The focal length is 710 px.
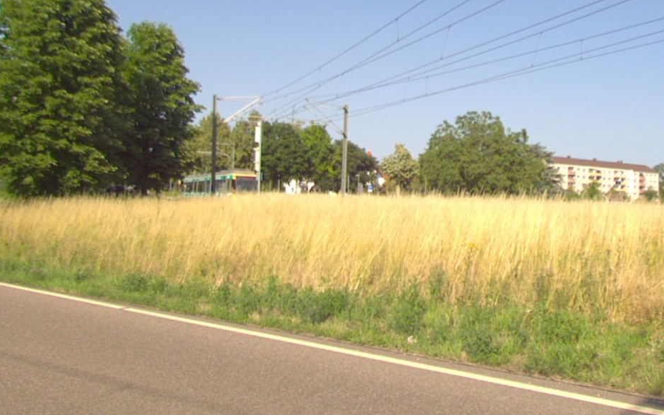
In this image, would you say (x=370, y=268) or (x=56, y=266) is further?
(x=56, y=266)

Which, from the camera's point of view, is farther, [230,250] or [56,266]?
[56,266]

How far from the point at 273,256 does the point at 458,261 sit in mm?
3523

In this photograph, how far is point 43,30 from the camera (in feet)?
97.8

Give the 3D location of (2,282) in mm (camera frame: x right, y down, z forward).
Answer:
(-5668, 1248, 12611)

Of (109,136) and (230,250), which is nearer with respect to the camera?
(230,250)

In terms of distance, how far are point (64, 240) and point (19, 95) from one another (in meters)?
17.7

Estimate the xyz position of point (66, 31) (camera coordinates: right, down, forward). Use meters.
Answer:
(-12.37, -7.98, 33.67)

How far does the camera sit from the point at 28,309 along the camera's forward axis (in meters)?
9.74

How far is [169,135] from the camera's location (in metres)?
38.6

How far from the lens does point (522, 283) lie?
26.8 feet

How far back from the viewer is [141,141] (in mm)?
36772

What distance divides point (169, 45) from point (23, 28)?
9423 millimetres

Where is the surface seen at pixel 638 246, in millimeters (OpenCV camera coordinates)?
(3654, 453, 8344)

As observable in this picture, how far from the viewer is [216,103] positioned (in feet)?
147

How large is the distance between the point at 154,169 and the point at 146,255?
23.5 meters

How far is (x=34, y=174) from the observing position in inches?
1161

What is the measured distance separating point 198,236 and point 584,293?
7975 millimetres

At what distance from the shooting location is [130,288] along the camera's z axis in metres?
10.7

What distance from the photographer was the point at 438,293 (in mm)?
8352

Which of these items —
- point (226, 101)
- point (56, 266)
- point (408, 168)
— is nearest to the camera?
point (56, 266)

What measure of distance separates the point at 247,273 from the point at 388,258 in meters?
2.37

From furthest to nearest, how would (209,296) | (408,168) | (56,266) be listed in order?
1. (408,168)
2. (56,266)
3. (209,296)
